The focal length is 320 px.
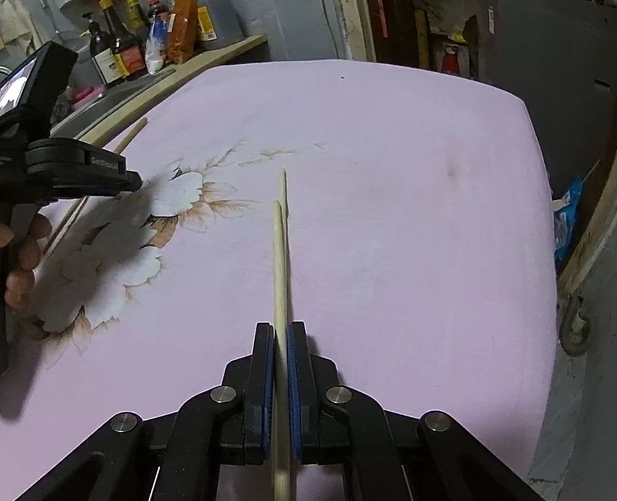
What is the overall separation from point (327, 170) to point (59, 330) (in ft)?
0.69

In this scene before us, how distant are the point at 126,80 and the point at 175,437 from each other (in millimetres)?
930

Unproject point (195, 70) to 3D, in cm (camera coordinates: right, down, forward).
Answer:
(-21.6, -35.9, 53.2)

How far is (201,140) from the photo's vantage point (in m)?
0.28

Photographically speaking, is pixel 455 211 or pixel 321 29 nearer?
pixel 455 211

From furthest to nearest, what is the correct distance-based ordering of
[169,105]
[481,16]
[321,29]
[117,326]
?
1. [481,16]
2. [321,29]
3. [169,105]
4. [117,326]

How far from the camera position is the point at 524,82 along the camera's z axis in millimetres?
745

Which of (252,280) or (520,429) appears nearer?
(520,429)

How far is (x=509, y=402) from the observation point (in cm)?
9.4

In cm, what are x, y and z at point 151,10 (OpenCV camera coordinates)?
(-42.6, -69.4, 63.7)

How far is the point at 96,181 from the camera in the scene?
0.529 ft

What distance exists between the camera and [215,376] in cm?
12.7

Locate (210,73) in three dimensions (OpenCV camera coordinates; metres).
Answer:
(-0.151, -0.286, 0.439)

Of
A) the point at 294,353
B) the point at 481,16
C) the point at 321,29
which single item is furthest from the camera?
the point at 481,16

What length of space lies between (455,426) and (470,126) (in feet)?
0.76

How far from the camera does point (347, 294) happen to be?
143 millimetres

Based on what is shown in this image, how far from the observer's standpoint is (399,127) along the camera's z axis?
232 millimetres

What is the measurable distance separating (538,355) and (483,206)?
3.56 inches

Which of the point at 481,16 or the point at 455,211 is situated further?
the point at 481,16

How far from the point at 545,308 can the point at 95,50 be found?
1.06 meters

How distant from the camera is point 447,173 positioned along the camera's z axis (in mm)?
187

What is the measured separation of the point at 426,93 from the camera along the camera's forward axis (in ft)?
0.88

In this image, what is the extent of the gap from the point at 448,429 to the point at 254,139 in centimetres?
25.0
